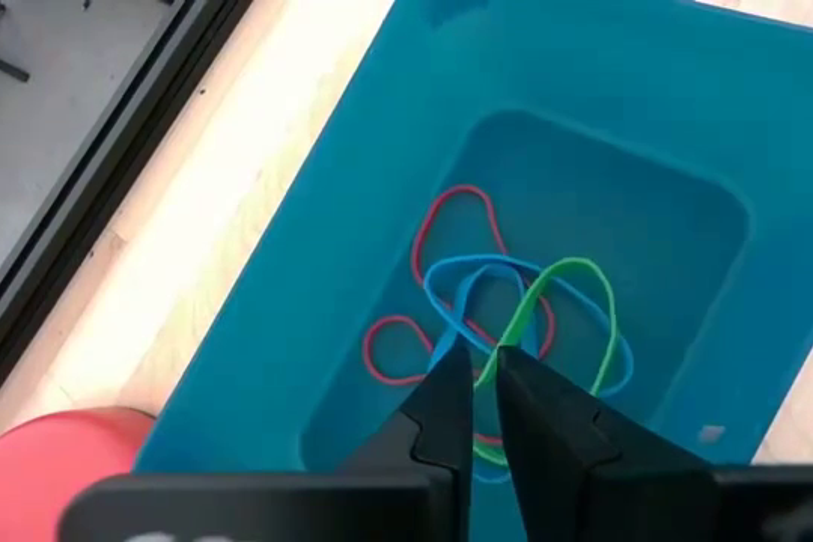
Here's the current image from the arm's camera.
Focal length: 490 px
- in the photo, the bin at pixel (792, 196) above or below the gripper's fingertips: Above.
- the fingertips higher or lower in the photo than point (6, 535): Higher.
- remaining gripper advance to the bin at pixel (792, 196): 4.2 cm.
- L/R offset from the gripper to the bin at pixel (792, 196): Right 9.3 cm.
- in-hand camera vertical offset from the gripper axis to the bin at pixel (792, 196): Up 2.9 cm.
